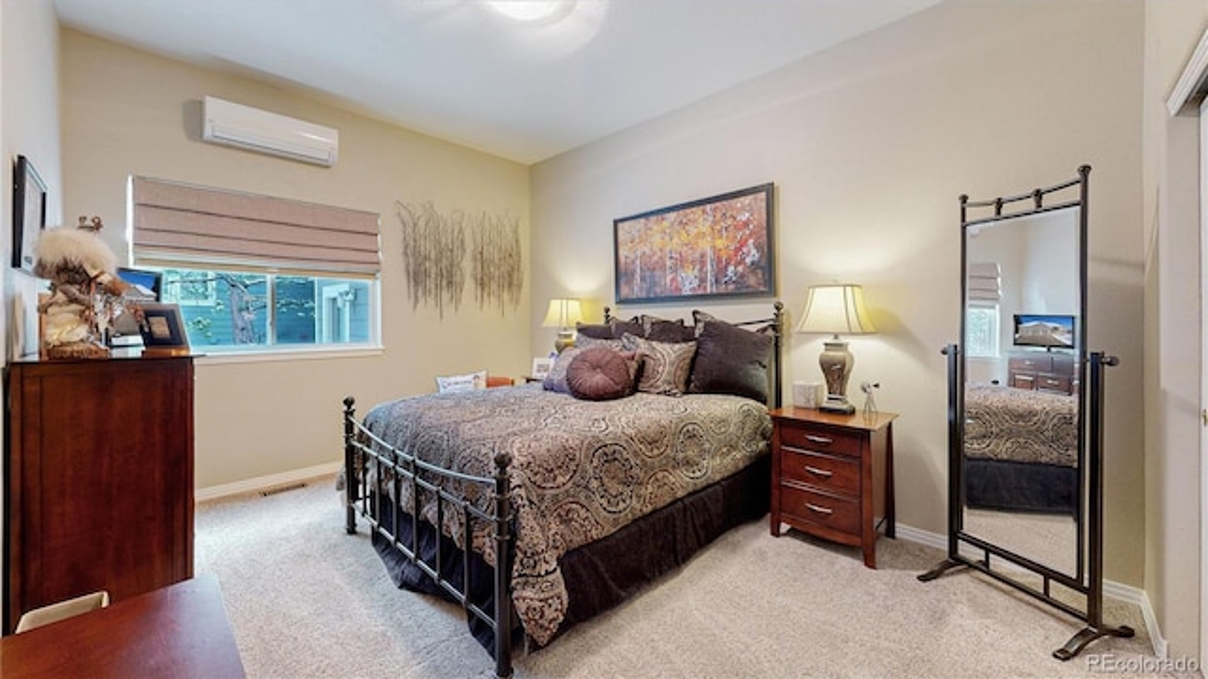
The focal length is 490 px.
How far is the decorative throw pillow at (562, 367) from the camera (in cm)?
301.3
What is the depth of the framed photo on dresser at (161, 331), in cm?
204.5
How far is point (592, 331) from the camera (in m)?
3.600
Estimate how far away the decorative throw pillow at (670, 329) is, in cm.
334.0
